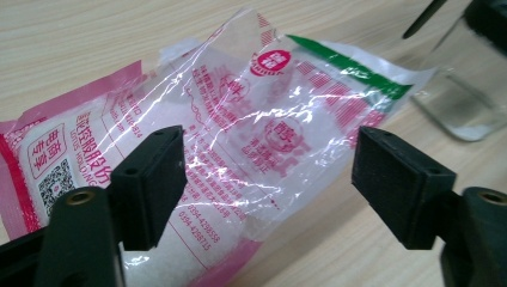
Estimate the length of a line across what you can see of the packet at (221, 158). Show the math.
Physical size ≈ 10.5 cm
Edge pixels: (175, 58), (261, 242)
Size in the image = √((261 − 175)² + (242 − 58)²) = 203 px
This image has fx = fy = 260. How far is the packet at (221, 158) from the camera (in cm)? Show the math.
Depth = focal length × physical size ÷ size in the image = 260 × 10.5 ÷ 203 = 13.4 cm
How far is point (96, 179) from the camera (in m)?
0.118
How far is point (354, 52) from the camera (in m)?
0.163
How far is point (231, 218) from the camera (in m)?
0.122
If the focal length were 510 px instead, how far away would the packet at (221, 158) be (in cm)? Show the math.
Depth = focal length × physical size ÷ size in the image = 510 × 10.5 ÷ 203 = 26.4 cm
